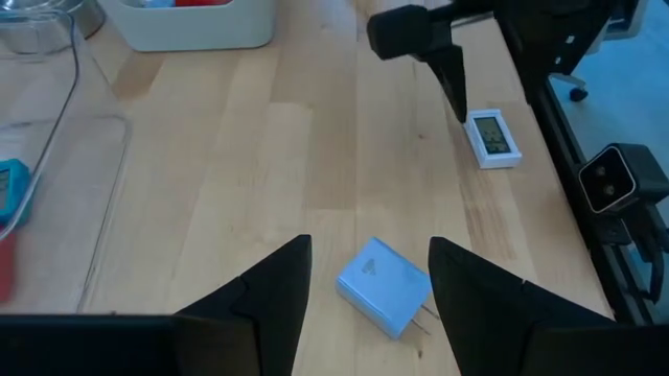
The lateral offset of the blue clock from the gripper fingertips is 11.7 inches left.
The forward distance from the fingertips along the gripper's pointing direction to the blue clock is 7.4 inches.
